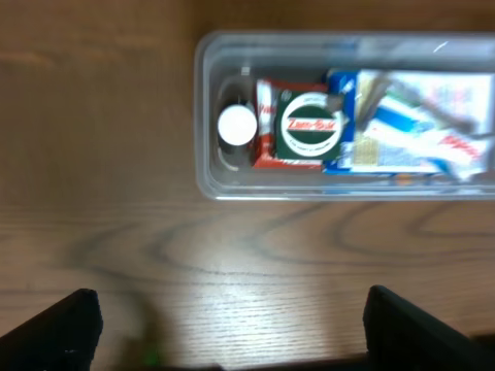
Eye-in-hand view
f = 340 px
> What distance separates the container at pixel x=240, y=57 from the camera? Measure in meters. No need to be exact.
Its depth is about 0.31 m.
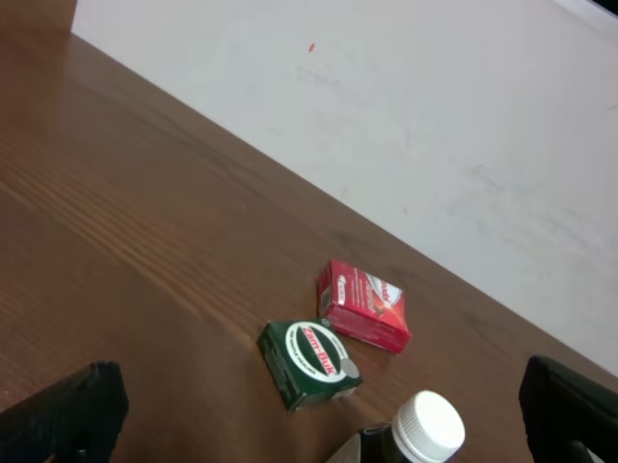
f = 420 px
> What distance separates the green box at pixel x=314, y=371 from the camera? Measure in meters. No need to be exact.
Its depth is about 0.30 m.
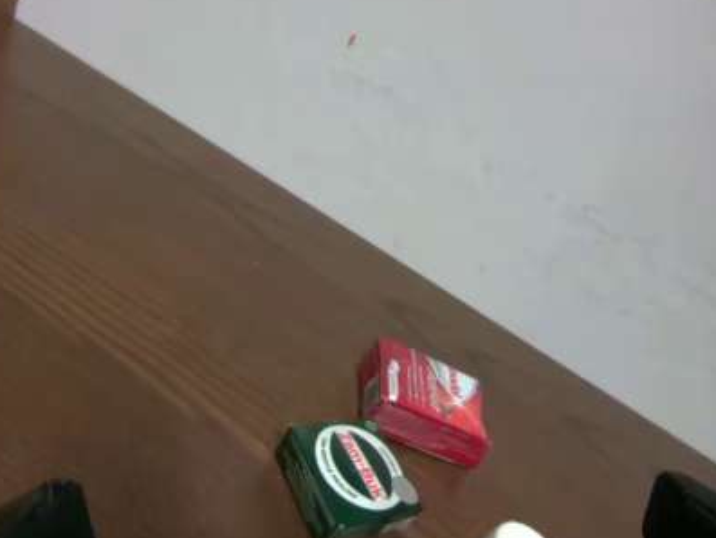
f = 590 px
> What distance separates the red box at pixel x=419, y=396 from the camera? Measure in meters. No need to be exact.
Its depth is about 0.38 m.
